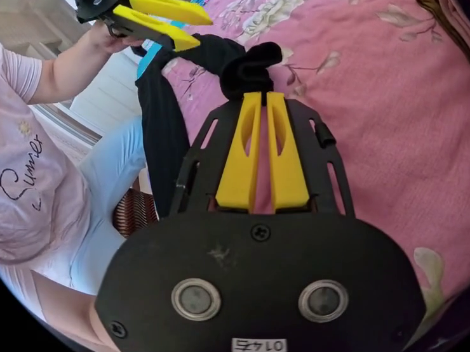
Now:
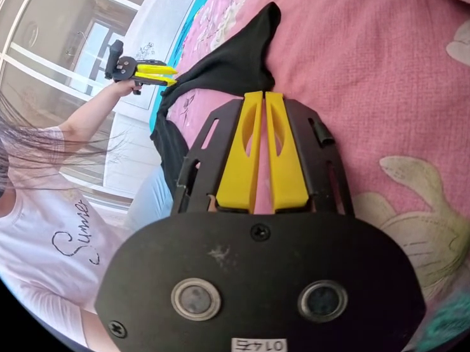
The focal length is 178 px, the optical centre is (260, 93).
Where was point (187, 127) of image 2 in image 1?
[189, 101]
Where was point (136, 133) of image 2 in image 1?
[122, 70]
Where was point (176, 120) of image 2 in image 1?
[175, 84]
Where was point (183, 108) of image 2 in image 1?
[188, 74]
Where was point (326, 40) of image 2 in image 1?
[411, 118]
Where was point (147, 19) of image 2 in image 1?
out of view
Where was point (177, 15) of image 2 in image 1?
out of view
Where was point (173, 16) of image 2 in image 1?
out of view
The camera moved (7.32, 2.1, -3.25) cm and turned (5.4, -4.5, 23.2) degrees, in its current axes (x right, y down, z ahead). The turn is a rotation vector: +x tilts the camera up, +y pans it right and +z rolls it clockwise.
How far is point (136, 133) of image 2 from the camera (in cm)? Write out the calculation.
Match in image 1: (122, 70)
Lens distortion: too large to triangulate
Estimated depth: about 138.1 cm
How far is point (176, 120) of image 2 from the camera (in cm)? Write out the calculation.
Match in image 1: (175, 84)
Lens distortion: too large to triangulate
Estimated depth: about 49.9 cm
